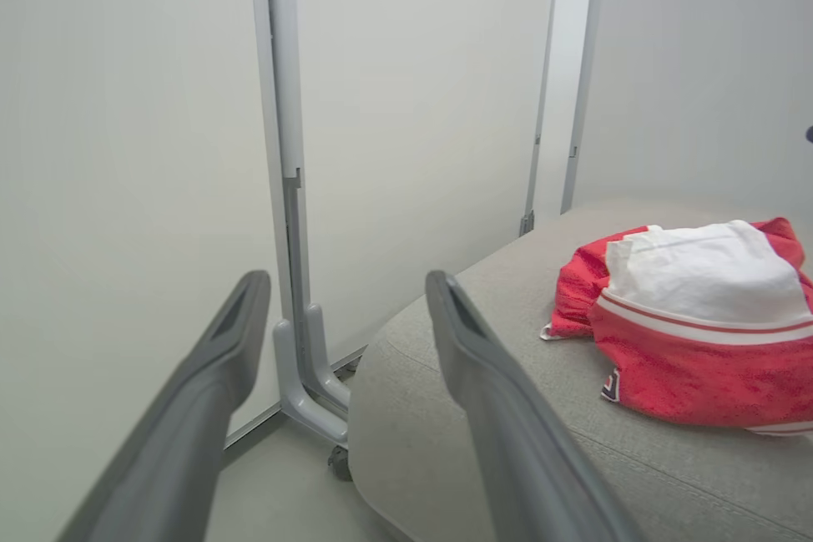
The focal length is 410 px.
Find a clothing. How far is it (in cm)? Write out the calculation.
Location: (701, 342)
Opposite edges: (685, 227), (697, 425)
Size in the image = sqrt((697 - 685)^2 + (425 - 227)^2) = 198 px
Physical size: about 16.1 cm
Distance from the camera = focal length * physical size / size in the image = 410 * 16.1 / 198 = 33.3 cm
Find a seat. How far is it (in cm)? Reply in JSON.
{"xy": [661, 483], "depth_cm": 29.6}
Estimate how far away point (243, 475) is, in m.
0.71
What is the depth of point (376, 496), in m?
0.50
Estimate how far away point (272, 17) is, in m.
0.60
